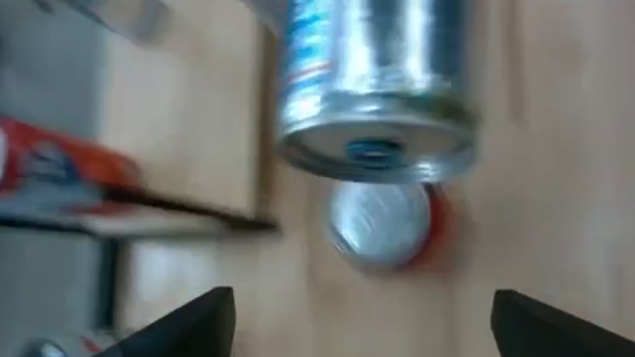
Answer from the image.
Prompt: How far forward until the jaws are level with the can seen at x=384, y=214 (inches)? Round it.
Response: 4 in

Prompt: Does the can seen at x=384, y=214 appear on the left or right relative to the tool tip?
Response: Right

